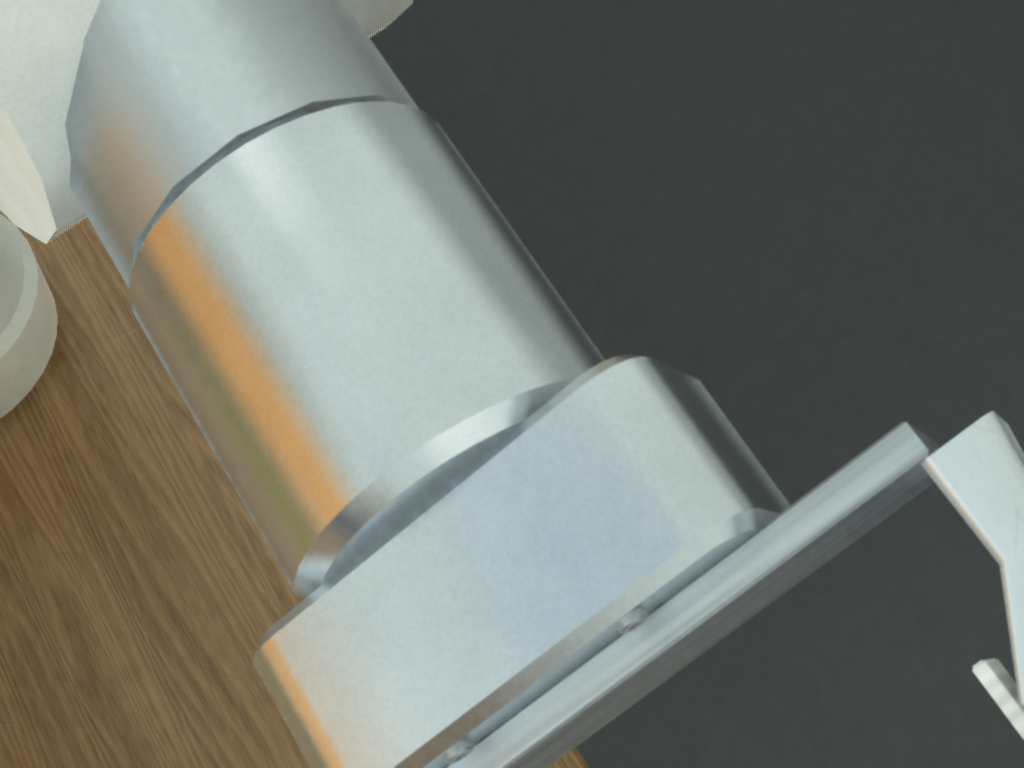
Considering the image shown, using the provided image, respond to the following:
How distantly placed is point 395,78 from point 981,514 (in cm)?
12.9

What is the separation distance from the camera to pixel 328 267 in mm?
245

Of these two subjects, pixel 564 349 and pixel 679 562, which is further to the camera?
pixel 564 349

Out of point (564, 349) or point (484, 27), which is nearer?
point (564, 349)

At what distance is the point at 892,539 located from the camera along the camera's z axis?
4.275 ft

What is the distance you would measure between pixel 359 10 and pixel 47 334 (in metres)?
0.343

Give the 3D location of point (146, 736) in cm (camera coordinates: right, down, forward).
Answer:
(-12.3, 11.8, 53.3)

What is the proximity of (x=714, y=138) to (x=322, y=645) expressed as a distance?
53.70 inches

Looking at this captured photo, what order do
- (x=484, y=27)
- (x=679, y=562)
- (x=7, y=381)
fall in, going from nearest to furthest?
(x=679, y=562) → (x=7, y=381) → (x=484, y=27)

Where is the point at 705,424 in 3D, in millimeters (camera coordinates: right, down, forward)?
(29, 6, 239)

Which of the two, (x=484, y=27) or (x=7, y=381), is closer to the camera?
(x=7, y=381)

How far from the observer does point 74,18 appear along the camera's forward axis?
0.269 metres

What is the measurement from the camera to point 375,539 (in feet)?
0.806

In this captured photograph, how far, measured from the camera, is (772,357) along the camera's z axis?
1410mm

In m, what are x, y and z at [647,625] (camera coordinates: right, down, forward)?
(0.020, 0.036, 0.235)

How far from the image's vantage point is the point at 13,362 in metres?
0.594

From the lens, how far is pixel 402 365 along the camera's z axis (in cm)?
23.8

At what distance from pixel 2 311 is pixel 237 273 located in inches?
14.75

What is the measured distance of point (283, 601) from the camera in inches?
22.03

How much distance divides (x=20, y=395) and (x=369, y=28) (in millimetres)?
337

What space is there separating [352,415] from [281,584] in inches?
13.31

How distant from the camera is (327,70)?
0.267 metres

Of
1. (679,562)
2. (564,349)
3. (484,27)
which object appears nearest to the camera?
(679,562)
